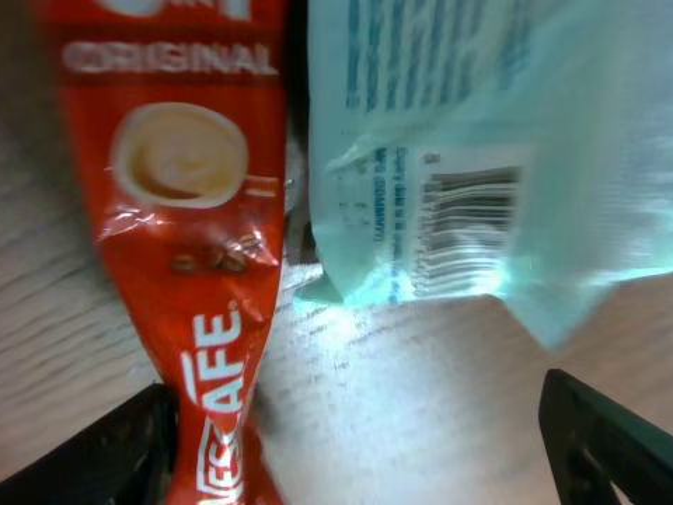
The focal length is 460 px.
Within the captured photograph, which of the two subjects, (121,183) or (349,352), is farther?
(349,352)

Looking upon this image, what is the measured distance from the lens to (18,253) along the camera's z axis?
8.2cm

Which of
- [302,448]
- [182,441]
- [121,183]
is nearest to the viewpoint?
[121,183]

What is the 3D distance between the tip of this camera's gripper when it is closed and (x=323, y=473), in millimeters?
52

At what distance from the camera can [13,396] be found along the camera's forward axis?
10.0 cm

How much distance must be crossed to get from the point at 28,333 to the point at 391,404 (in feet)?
0.282

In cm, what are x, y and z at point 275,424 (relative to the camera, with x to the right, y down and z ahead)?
(-1.6, 4.5, 11.9)

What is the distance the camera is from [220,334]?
7.4 cm

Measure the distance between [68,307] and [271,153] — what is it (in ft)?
0.183

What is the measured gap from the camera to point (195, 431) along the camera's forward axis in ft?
0.271

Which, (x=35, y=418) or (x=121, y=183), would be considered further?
(x=35, y=418)

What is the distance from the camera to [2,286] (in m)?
0.085

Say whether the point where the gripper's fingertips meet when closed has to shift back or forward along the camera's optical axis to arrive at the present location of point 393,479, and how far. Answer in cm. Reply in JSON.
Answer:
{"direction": "forward", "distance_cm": 4.9}

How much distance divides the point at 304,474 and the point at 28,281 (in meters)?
0.092

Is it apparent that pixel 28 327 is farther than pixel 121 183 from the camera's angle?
Yes

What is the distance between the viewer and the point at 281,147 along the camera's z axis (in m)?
0.066

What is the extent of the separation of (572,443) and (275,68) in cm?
8.0

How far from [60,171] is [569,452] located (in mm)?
101

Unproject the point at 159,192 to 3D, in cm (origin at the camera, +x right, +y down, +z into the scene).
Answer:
(-2.4, -0.8, 6.2)

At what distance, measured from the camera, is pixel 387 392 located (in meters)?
0.119

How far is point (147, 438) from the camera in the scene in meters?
0.084

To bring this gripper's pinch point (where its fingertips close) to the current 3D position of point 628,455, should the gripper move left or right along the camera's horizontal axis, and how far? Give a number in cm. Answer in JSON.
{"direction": "right", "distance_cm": 4.0}

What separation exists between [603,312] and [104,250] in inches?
4.51

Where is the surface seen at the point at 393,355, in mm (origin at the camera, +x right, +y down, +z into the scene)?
(14, 25, 112)

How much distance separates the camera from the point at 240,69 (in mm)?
58

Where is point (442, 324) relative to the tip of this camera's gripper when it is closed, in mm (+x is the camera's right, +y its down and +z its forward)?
(23, -17, 13)

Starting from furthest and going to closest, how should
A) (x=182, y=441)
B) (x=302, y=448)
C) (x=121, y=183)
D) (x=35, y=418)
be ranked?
(x=302, y=448) → (x=35, y=418) → (x=182, y=441) → (x=121, y=183)
